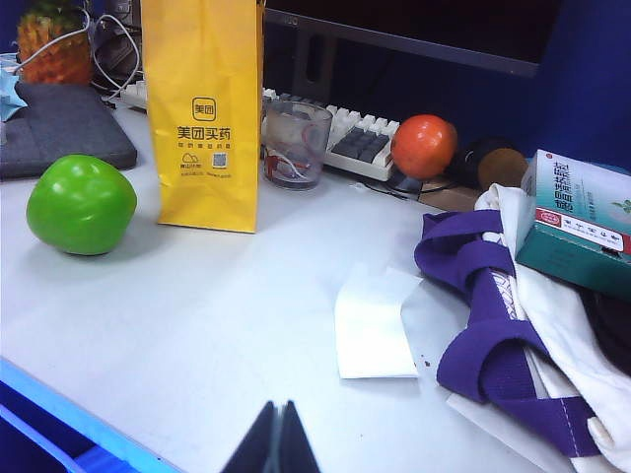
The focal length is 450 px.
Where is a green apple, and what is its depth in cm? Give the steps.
Location: (82, 202)
Opposite edges: (60, 248), (102, 160)
Size in the image = √((102 − 60)² + (248 − 160)²) = 98 px
Real size ≈ 7.8 cm
Distance = focal length × real size / size in the image = 450 × 7.8 / 98 = 35.8 cm
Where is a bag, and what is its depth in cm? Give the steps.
Location: (202, 46)
Opposite edges: (149, 116), (259, 116)
Size in the image = 259 − 149 = 110 px
Real size ≈ 9.4 cm
Distance = focal length × real size / size in the image = 450 × 9.4 / 110 = 38.5 cm
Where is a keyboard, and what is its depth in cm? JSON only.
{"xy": [360, 138], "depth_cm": 62.0}
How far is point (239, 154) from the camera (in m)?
0.411
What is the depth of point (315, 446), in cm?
26.3
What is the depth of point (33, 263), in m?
0.366
